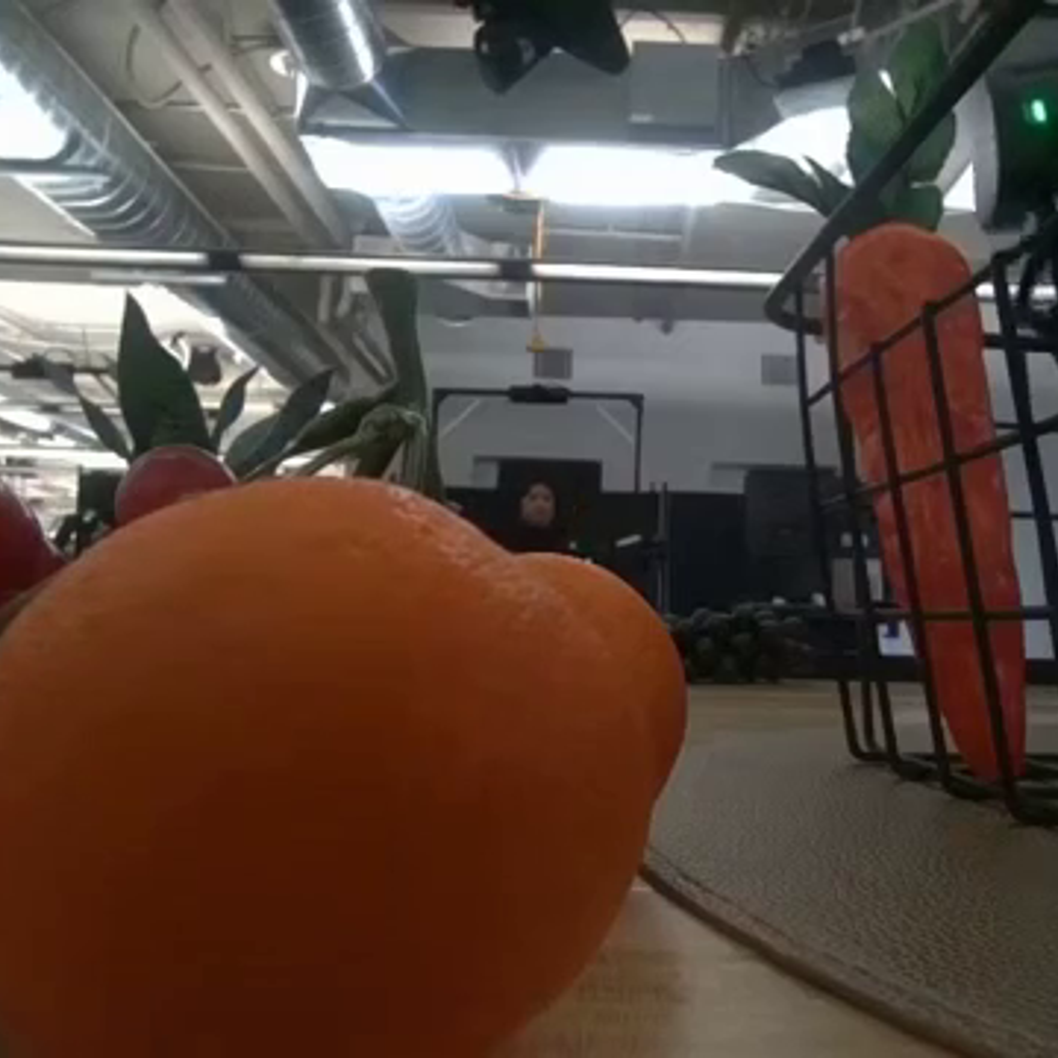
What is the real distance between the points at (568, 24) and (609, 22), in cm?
2.0
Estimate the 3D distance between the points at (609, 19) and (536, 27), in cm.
3.8
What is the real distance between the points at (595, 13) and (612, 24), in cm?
1.0
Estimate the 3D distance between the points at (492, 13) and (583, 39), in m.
0.052
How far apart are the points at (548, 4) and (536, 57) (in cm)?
10.7
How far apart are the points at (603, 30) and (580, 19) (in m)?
0.012
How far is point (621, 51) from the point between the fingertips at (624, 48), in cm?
0.5
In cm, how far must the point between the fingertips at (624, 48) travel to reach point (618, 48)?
0.6
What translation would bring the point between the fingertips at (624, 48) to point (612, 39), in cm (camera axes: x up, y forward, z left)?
0.2, -0.5, 0.6
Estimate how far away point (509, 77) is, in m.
0.555
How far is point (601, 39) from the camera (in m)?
0.457
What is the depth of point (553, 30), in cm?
46.8
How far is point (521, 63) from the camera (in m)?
0.554
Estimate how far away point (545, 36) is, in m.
0.471
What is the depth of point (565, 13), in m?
0.453
